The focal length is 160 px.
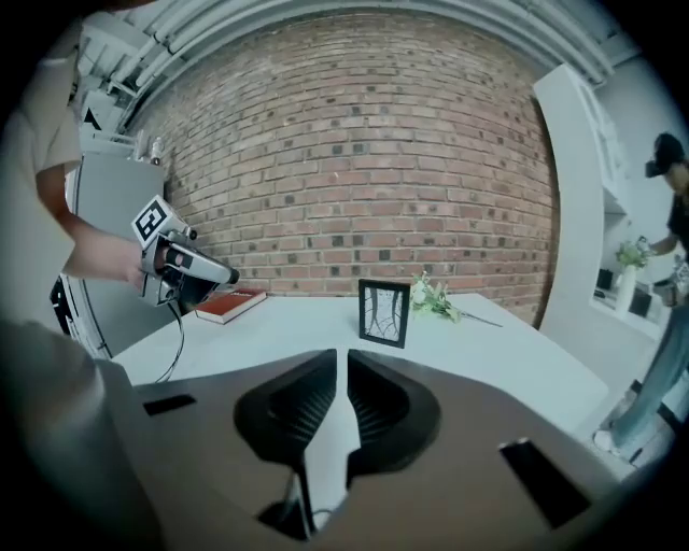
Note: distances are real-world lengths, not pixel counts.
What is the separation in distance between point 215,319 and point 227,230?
1.379 ft

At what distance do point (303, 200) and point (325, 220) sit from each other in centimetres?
12.0

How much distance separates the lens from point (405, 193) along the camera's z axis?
1.826 ft

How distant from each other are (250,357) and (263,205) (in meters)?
0.574

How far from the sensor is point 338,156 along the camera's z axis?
54.5cm

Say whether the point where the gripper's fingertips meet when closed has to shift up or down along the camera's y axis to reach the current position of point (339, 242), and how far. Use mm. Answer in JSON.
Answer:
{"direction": "up", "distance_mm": 166}

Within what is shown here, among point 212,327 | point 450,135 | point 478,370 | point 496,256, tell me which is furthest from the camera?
point 496,256

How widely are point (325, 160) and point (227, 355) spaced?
0.702m

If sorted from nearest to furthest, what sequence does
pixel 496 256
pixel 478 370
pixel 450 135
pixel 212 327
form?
pixel 478 370, pixel 212 327, pixel 450 135, pixel 496 256

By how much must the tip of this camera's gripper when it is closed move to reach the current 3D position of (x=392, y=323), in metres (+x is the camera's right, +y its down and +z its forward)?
(0.111, 0.062, 0.241)

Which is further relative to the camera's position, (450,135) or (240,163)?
(240,163)

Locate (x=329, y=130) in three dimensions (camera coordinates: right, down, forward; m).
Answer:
(-0.063, -0.553, 0.521)

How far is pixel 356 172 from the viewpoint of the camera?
554 mm

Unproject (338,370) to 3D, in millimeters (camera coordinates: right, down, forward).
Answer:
(-15, 196, 294)

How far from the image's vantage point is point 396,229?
1.939 ft

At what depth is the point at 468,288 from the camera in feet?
2.013

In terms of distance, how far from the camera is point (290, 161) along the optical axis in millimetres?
563

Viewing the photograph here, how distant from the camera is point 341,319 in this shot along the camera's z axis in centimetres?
49.7

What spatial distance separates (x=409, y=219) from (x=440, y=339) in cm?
43.0

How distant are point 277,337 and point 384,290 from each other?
0.310 meters

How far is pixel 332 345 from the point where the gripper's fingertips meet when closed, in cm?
29.4

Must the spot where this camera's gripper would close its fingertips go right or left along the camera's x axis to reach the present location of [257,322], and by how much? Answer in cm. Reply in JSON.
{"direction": "left", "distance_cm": 27.7}

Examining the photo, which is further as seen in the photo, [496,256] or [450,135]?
[496,256]

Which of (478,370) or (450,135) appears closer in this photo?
(478,370)

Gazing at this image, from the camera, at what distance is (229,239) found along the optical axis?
2.170 ft

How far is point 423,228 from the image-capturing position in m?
0.580

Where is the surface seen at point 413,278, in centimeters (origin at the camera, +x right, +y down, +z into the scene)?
(27.2, 2.5, 62.6)
